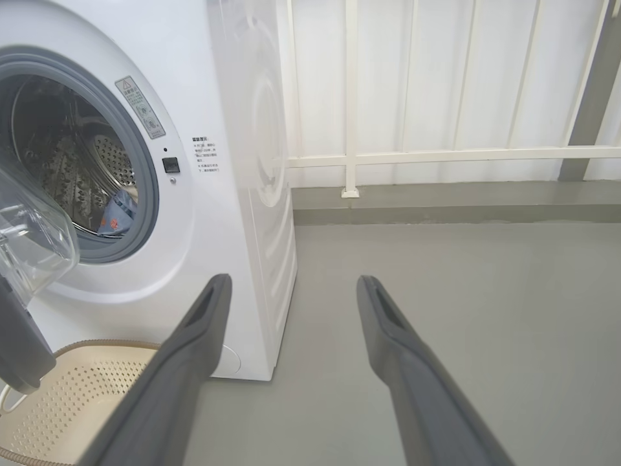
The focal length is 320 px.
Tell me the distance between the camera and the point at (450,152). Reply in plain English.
About 1.31 metres from the camera.
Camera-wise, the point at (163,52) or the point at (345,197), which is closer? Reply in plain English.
Closer: the point at (163,52)
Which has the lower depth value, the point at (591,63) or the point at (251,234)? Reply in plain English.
That would be the point at (251,234).
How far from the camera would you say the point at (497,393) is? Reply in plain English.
Somewhere near 0.60 metres.
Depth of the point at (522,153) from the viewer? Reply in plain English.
I'd estimate 1.28 metres.
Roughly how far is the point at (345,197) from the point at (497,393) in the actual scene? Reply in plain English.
That's roughly 0.92 metres.
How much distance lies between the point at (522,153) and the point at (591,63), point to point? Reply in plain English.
Approximately 0.38 metres.
